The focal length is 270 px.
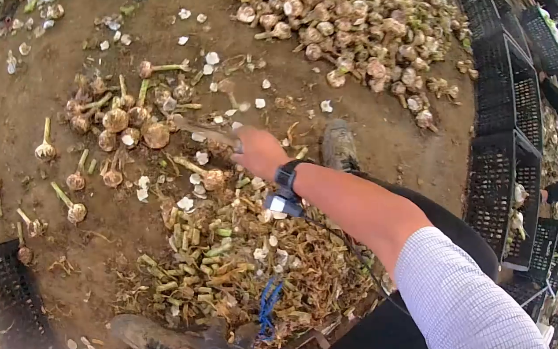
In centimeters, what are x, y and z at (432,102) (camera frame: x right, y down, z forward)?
(51.7, -24.7, 77.7)

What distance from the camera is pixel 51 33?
1.681ft

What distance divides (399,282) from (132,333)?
23.16 inches

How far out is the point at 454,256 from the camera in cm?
24.3

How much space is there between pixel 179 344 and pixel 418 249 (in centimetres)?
54.8

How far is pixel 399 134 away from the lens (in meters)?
0.785

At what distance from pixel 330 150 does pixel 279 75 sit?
9.58 inches

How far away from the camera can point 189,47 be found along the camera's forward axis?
646 mm

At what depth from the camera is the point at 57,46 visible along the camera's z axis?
0.527 m

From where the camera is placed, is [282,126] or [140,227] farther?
[282,126]

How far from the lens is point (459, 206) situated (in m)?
0.759

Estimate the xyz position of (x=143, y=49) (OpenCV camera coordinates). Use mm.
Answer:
(-352, -355, 615)

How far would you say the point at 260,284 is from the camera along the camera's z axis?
0.571m

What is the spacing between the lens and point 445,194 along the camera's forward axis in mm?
761

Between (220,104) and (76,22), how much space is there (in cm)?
53.1

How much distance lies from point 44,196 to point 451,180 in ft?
4.004

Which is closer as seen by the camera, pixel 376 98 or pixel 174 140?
pixel 174 140

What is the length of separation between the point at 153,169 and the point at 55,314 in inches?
20.43

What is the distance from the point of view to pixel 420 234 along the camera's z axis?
278 millimetres

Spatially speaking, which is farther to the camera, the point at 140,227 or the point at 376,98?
the point at 376,98

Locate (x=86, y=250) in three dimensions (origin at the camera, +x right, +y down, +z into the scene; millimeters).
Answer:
(-474, 181, 528)
